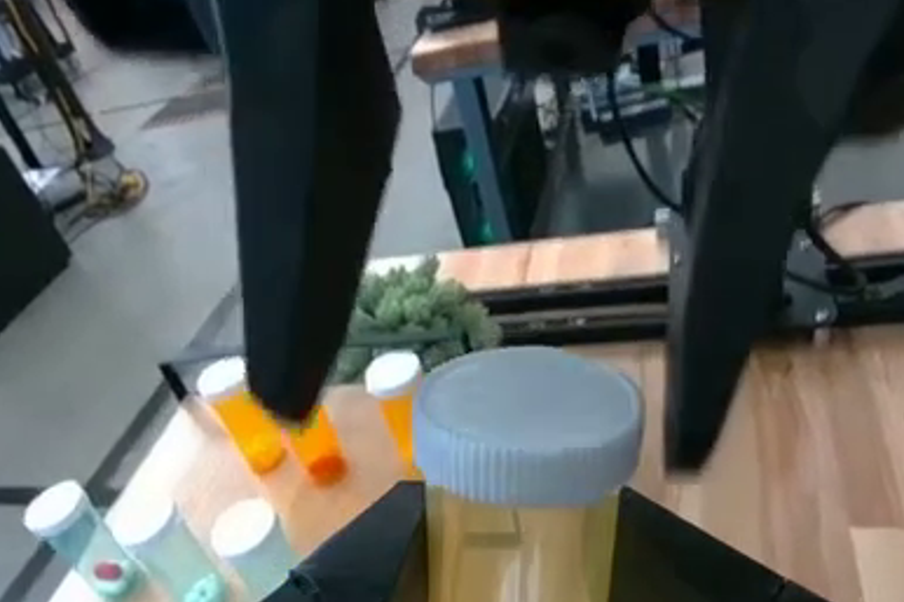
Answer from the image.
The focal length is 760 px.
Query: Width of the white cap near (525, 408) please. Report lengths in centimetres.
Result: 2.6
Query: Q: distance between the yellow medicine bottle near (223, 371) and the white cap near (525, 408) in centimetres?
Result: 32.9
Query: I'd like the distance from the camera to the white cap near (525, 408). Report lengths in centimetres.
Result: 8.9
